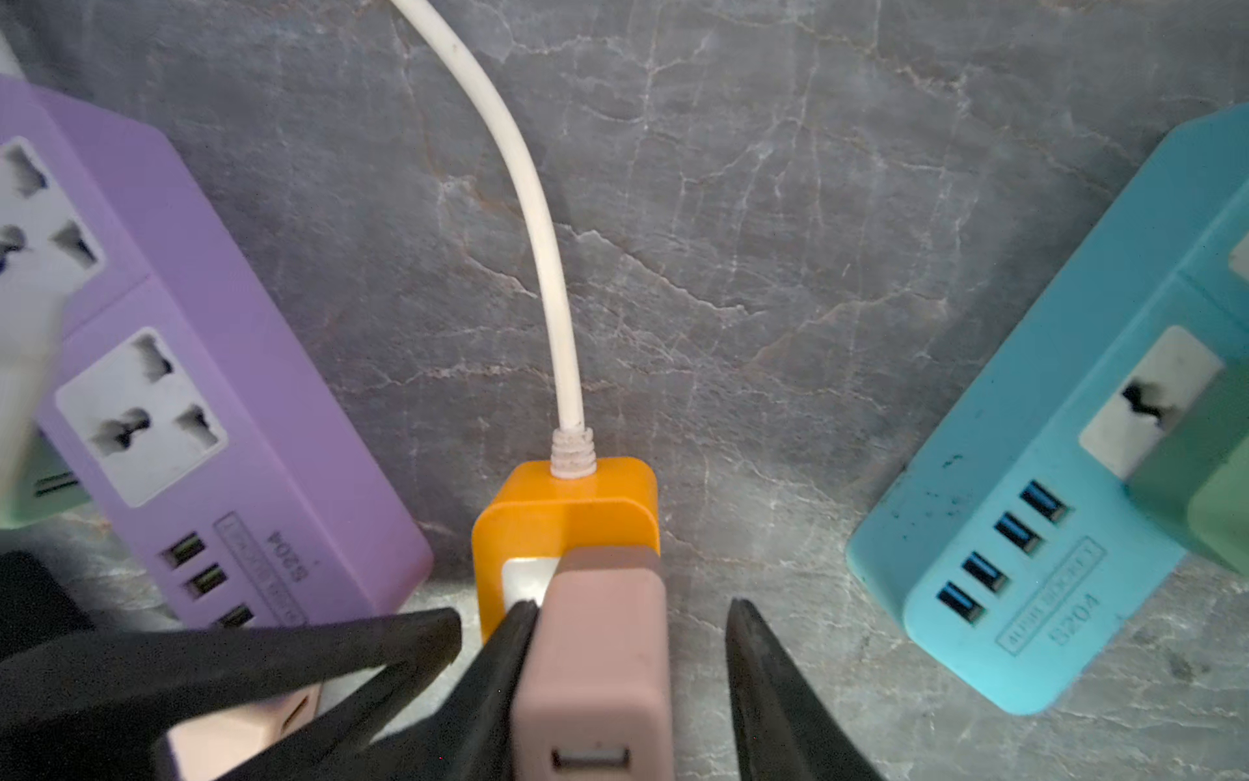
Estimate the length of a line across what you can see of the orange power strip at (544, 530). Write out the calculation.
True size ≈ 5.4 cm
Edges: (474, 566), (654, 476)
Size in pixels = √((654 − 474)² + (566 − 476)²) = 201 px
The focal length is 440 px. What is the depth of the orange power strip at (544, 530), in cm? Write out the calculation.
Depth = focal length × true size / size in pixels = 440 × 5.4 / 201 = 11.8 cm
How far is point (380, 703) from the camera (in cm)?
11.5
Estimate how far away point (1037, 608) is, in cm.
11.2
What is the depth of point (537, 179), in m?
0.125
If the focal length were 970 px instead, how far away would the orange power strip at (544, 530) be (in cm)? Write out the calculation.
Depth = focal length × true size / size in pixels = 970 × 5.4 / 201 = 26.1 cm
